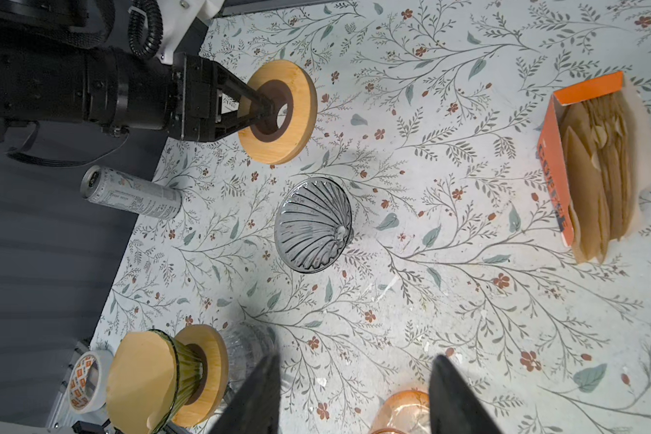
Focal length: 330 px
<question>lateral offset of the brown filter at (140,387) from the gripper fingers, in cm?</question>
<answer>21.0 centimetres to the left</answer>
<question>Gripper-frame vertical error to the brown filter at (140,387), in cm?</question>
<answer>22.8 centimetres down</answer>
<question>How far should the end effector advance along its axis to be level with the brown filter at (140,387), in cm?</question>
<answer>14.8 centimetres</answer>
